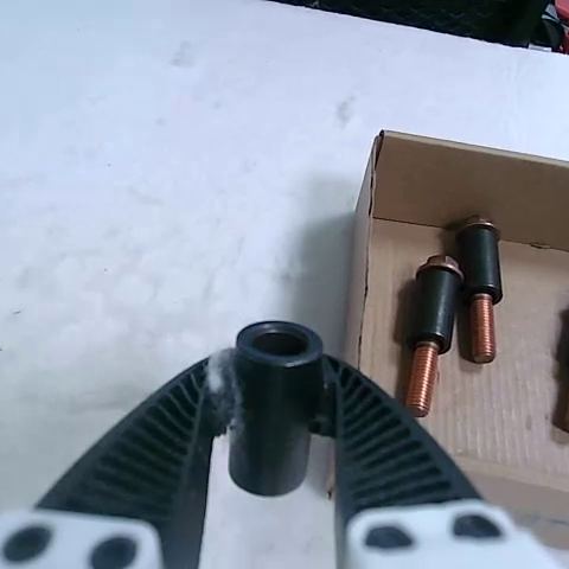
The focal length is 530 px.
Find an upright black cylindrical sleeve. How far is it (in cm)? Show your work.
Pixel: (275, 420)
Edge pixels: (271, 496), (282, 321)
Span in the image = √((282 − 271)² + (496 − 321)²) = 175 px
True span ≈ 4.1 cm
Distance = focal length × true span / span in the image = 530 × 4.1 / 175 = 12.4 cm
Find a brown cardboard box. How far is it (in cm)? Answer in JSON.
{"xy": [498, 178], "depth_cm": 23.9}
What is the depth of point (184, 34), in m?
0.39
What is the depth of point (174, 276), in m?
0.25
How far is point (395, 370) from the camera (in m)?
0.22
